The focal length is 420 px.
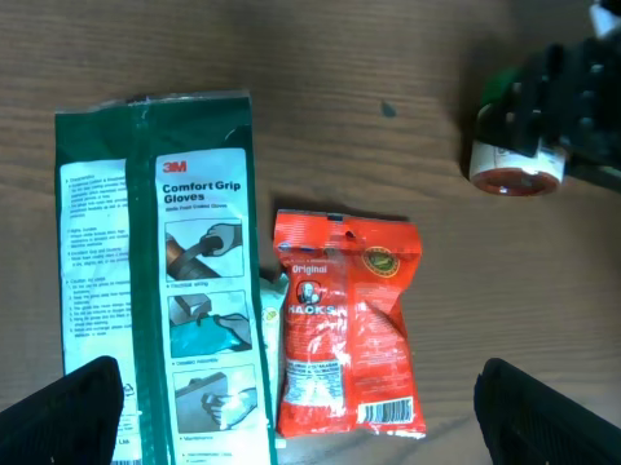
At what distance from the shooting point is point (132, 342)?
0.26 metres

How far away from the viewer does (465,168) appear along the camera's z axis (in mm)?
366

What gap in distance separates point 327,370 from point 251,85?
22.2 centimetres

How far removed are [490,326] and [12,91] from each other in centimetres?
41.1

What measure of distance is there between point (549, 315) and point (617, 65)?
21.6cm

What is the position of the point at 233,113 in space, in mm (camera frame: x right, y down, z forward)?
(-54, -83, 291)

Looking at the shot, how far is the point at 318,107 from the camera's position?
0.34 metres

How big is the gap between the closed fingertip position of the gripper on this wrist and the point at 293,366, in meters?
0.20

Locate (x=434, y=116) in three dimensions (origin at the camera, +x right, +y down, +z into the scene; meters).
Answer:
(0.106, -0.099, 0.364)

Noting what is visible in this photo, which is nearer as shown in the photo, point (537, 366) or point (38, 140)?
point (38, 140)

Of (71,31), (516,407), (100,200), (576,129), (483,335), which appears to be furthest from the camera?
(483,335)

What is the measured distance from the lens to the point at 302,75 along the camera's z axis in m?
0.34

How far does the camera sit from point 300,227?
30.3 centimetres

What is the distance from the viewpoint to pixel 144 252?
0.880ft

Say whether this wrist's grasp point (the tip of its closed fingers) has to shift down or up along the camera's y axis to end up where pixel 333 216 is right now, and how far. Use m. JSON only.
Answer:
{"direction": "up", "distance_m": 0.046}

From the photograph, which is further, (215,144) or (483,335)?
(483,335)

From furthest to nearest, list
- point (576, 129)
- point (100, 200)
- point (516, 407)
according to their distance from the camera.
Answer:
point (100, 200) > point (576, 129) > point (516, 407)

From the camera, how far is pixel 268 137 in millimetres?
328

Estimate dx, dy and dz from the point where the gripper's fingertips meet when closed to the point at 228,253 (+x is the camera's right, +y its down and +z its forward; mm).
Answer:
(-49, -20, 176)

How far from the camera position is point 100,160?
28.0 cm

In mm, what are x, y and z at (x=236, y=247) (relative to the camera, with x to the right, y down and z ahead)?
(-49, 10, 273)

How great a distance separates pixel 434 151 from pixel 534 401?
30.9 cm

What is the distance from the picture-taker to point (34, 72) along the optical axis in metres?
0.29

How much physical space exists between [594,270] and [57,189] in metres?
0.45

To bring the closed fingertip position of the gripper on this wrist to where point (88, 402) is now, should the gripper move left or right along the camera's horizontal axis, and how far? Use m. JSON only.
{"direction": "left", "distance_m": 0.041}

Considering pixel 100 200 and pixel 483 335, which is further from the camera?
pixel 483 335

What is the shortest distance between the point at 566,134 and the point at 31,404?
0.27 meters
